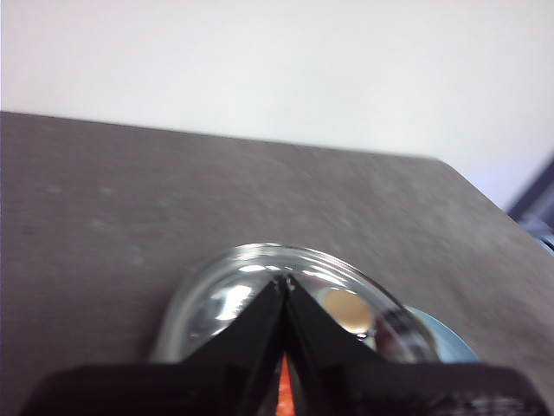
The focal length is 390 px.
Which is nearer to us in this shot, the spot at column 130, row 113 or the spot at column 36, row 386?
the spot at column 36, row 386
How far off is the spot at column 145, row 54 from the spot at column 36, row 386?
about 53.0 centimetres
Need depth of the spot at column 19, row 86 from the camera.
about 62.8 centimetres
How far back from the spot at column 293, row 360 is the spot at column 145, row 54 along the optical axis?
about 56.9 centimetres
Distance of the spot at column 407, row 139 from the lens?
about 104.8 centimetres
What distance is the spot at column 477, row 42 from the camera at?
about 90.9 centimetres
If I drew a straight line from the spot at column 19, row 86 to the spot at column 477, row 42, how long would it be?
about 93.0 centimetres
